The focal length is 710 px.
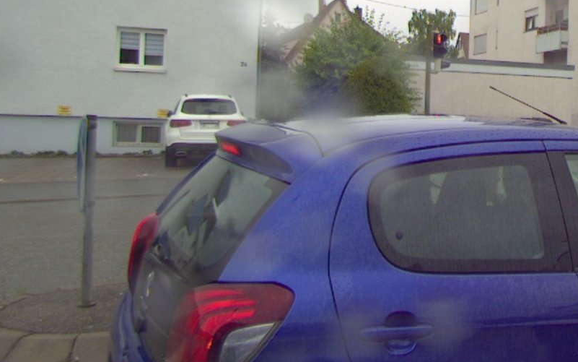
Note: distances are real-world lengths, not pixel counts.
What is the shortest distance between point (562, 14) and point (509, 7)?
21.7 ft

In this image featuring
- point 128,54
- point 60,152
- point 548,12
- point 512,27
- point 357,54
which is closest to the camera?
point 357,54

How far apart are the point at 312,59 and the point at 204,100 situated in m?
3.34

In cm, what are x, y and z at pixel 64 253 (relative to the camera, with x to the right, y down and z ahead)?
(-572, 176, 2094)

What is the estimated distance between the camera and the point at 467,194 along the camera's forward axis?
3.12 metres

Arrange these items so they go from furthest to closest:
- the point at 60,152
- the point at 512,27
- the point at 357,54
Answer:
the point at 512,27 > the point at 60,152 > the point at 357,54

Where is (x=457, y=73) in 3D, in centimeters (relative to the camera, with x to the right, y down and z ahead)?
(460, -284, 1911)

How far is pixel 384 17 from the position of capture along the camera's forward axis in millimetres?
18712

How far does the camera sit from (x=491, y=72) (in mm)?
19241

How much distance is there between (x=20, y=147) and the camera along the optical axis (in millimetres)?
20943

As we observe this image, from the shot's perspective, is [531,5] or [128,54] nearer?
[128,54]

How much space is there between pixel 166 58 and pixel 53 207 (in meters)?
4.82

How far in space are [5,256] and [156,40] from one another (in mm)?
6705

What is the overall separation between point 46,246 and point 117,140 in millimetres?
3174

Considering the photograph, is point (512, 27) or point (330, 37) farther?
point (512, 27)

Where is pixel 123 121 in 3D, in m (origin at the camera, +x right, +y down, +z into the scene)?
(-4.46, -1.66, 21.30)

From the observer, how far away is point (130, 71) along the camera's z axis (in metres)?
21.0

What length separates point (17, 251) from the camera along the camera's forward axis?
2101 cm

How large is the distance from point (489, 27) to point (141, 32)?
30.4m

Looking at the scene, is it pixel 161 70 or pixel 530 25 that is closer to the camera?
pixel 161 70

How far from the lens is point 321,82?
58.4 feet

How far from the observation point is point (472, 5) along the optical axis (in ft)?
160

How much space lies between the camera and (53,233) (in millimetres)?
21029
